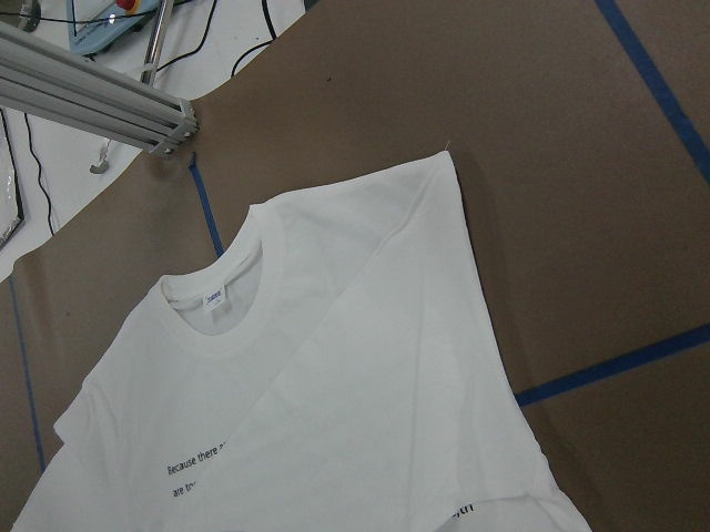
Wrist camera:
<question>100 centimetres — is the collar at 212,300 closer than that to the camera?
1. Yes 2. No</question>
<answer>1. Yes</answer>
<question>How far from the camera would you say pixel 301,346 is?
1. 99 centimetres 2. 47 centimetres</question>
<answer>2. 47 centimetres</answer>
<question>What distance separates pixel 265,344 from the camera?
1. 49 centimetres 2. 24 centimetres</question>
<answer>1. 49 centimetres</answer>
